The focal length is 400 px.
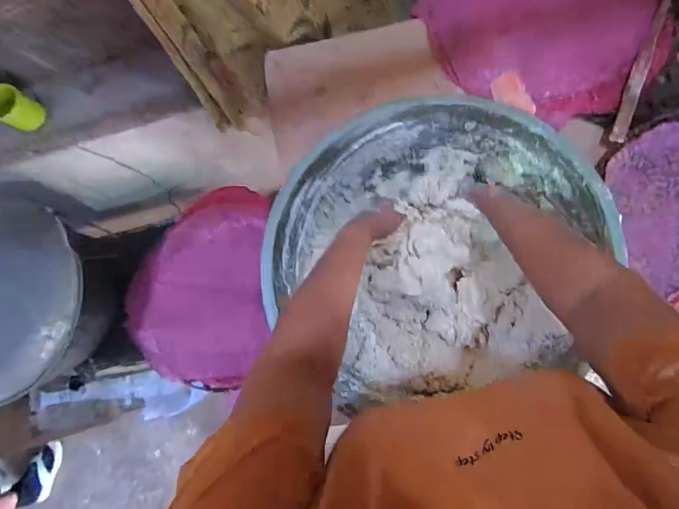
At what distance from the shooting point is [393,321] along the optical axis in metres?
0.572

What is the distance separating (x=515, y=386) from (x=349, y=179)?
37.8 cm

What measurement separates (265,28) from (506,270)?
587 millimetres

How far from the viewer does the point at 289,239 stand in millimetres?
542

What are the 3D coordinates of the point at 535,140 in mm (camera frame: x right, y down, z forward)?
(251, -146, 492)

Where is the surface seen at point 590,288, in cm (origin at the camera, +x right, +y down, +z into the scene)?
(23.1, 3.2, 34.8)

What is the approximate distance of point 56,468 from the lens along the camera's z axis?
1851 mm

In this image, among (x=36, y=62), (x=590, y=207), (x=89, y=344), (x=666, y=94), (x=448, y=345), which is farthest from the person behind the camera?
(x=89, y=344)

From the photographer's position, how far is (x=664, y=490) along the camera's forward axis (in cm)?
17.7

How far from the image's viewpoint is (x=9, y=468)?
178.4 centimetres

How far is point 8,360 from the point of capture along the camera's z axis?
1.010 meters

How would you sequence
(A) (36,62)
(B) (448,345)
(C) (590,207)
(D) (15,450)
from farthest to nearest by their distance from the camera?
(D) (15,450)
(A) (36,62)
(B) (448,345)
(C) (590,207)

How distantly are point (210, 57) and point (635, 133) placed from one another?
77.6cm

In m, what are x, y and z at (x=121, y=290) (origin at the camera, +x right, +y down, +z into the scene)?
(-0.647, 0.110, 1.295)

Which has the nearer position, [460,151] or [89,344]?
[460,151]

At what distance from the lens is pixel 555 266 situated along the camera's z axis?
1.270 ft

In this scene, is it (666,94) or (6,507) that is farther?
(6,507)

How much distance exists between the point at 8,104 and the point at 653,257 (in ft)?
4.175

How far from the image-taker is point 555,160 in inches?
19.17

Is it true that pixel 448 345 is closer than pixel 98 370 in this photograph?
Yes

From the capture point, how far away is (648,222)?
0.576 metres

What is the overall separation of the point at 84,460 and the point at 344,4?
6.862ft

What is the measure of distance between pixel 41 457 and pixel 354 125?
2044 millimetres
